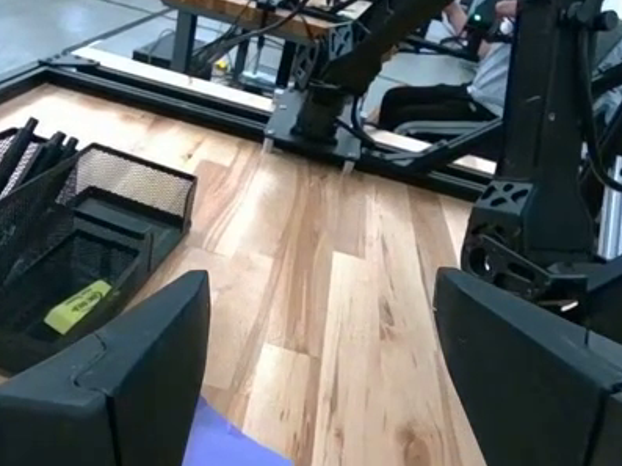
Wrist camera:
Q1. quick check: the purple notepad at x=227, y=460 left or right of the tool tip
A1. For alignment with the purple notepad at x=227, y=460, the direction of travel is left.

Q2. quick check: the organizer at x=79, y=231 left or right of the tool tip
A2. For alignment with the organizer at x=79, y=231, the direction of travel is left.

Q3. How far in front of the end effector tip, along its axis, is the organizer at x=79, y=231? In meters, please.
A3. In the pointing direction, the distance still to close between the jaws and the organizer at x=79, y=231 is 0.249 meters.

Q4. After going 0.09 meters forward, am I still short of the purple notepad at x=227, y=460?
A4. yes

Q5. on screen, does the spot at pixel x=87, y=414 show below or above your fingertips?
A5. The spot at pixel x=87, y=414 appears below the fingertips in the image.

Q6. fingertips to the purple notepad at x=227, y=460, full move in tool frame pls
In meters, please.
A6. Measured from the fingertips in the gripper's own frame, the purple notepad at x=227, y=460 lies 0.044 meters left, 0.180 meters down and 0.126 meters forward.

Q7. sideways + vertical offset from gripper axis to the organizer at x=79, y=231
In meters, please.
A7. To center the organizer at x=79, y=231 on the tool axis, the gripper moves 0.164 meters left and 0.090 meters down.

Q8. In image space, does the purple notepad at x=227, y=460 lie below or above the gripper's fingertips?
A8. The purple notepad at x=227, y=460 appears below the gripper's fingertips in the image.

